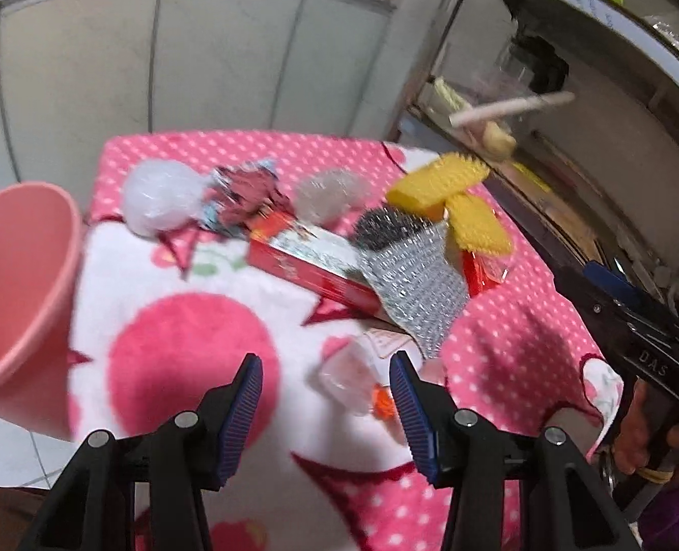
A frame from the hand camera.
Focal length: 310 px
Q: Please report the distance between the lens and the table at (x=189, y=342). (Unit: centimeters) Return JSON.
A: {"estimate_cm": 17.0}
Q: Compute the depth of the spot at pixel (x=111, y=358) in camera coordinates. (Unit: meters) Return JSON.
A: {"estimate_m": 0.140}
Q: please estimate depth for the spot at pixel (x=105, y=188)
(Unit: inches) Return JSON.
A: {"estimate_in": 8.4}
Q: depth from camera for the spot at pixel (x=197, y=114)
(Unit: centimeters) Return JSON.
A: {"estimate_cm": 72.5}
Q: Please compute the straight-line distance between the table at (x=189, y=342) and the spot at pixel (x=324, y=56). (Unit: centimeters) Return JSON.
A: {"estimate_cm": 99.3}
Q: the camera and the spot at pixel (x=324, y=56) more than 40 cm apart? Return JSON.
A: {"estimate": true}
